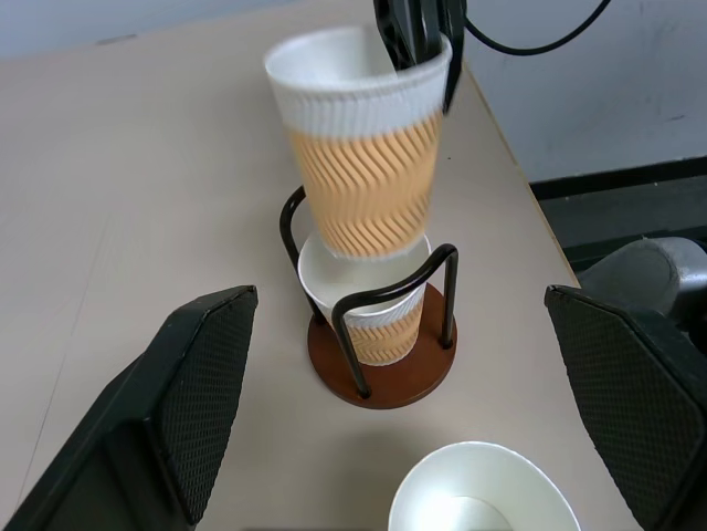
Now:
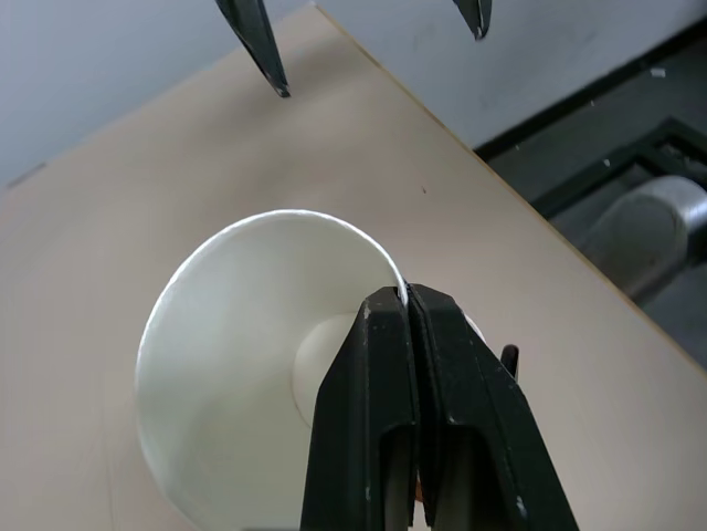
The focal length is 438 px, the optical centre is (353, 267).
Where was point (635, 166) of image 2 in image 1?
hidden
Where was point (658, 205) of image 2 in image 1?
[662, 256]
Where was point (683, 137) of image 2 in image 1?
out of view
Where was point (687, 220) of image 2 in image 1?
[683, 278]
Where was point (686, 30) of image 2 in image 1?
out of view
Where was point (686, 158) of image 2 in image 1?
out of view
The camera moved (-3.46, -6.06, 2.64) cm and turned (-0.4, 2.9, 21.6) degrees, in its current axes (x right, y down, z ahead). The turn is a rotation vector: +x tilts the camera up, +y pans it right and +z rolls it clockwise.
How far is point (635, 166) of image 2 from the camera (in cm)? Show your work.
Match in image 1: hidden, so can't triangulate
Depth by eye ≈ 100.1 cm
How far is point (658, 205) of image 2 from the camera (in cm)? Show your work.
Match in image 1: (662, 256)
Lens distortion: small
Without the rotation = (662, 256) rotated by (0.4, -2.9, -21.6) degrees = (606, 148)
Parallax in y = 148 - 205 = -57 px
Pixels from centre = 148 - 267 = -119 px
Depth = (focal length × move down - pixels from centre × move ahead) / parallax = (438 × (-6.06) - (-119) × 2.64) / (-57) = (-2654.28 - (-314.16)) / (-57) = -2340.12 / (-57) = 41.1 cm
